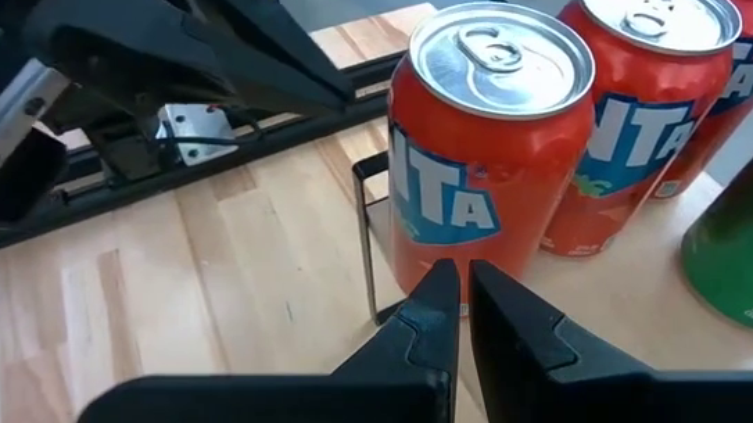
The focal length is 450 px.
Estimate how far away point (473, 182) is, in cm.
12.7
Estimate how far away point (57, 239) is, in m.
0.388
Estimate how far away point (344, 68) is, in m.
0.518
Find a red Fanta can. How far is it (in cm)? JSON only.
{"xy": [491, 114], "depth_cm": 11.6}
